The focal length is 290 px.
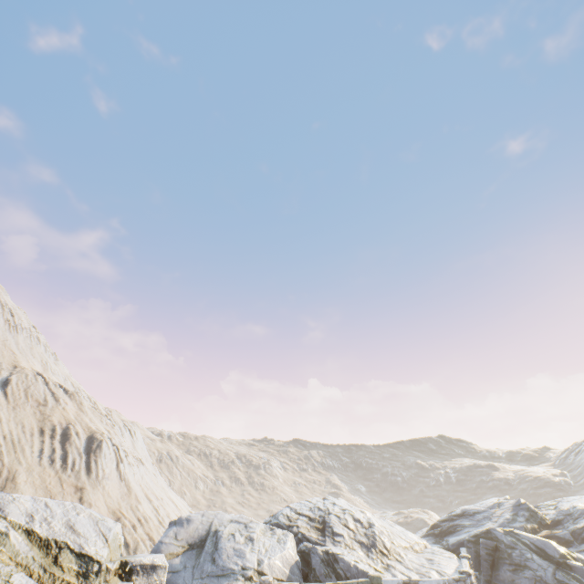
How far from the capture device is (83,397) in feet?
170

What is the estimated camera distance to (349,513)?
27688mm

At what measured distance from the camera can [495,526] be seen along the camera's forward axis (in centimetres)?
2778

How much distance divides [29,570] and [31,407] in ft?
120

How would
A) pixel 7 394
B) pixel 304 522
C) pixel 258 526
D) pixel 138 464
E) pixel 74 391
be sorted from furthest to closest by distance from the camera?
pixel 74 391 → pixel 138 464 → pixel 7 394 → pixel 304 522 → pixel 258 526

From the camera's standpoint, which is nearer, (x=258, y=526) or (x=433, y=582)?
(x=433, y=582)

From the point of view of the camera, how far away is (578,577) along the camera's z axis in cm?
2147

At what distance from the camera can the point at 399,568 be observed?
71.2 feet

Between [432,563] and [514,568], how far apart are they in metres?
6.05

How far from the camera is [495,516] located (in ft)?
97.9

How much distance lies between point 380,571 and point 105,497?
30.4 m

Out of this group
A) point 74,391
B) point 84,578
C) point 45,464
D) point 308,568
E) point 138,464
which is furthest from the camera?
point 74,391

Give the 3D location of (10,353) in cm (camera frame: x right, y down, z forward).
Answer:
(-4709, 1030, 4884)

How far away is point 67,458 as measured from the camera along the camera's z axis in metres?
34.4

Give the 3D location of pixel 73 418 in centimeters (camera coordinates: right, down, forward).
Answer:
(-3179, 1838, 4247)

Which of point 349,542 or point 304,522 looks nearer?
point 349,542

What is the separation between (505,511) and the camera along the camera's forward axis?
30031 mm

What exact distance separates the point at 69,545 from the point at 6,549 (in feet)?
8.06

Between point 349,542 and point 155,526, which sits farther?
point 155,526

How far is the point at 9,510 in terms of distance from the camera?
44.7 feet

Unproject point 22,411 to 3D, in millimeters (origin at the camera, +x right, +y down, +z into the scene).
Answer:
(-34687, 15436, 37562)

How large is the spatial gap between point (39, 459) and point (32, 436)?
3909mm

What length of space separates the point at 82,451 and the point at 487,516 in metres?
47.1
